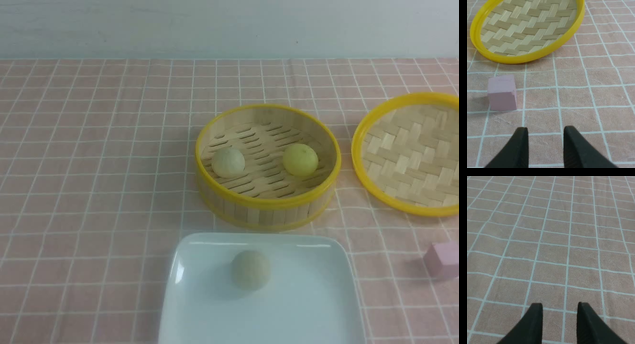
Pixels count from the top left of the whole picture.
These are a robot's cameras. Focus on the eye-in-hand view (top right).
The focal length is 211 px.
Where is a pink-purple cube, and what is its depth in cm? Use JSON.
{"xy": [502, 92], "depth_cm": 26.1}
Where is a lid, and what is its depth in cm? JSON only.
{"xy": [527, 28], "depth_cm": 41.2}
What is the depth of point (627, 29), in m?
0.419
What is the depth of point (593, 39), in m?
0.400
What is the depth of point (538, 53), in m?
0.338
